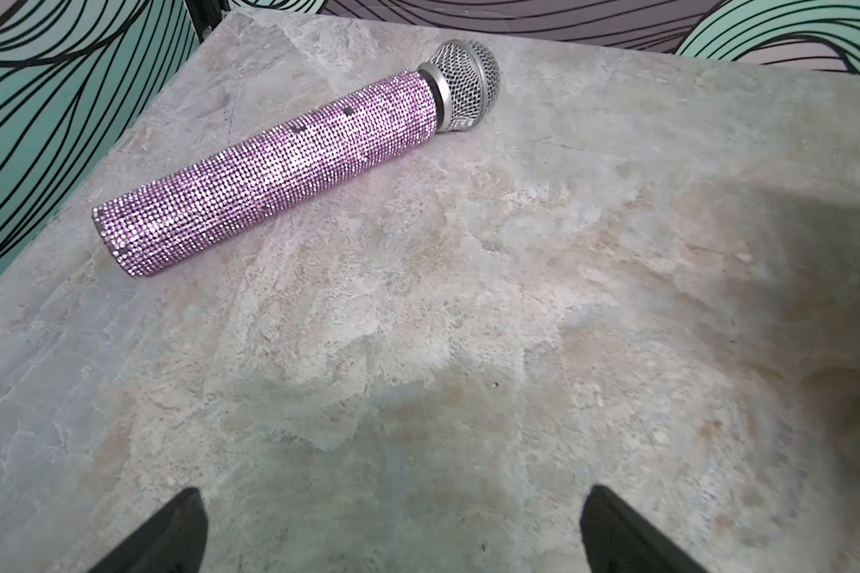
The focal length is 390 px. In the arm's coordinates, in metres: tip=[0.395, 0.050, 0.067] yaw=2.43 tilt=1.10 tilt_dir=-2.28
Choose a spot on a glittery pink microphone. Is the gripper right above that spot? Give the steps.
Glittery pink microphone: at (279, 174)
Spot straight below the gripper: (390, 533)
Offset right in the picture: about -0.056 m
Offset up in the picture: about 0.146 m
Picture right, in the arm's axes = (cos(yaw), sin(yaw)) = (cos(2.43), sin(2.43)) = (-0.757, 0.653)
Picture up, in the arm's axes = (-sin(yaw), cos(yaw)) = (-0.653, -0.757)
Move = offset right * picture right + offset up * picture up = -0.056 * (-0.757, 0.653) + 0.146 * (-0.653, -0.757) = (-0.053, -0.147) m
Goal = tip + move = (0.395, 0.050) + (-0.053, -0.147) = (0.342, -0.097) m
Distance to move = sqrt((-0.053)^2 + (-0.147)^2) = 0.156 m
Lined up (within 0.02 m)? 0.156 >= 0.02, so no
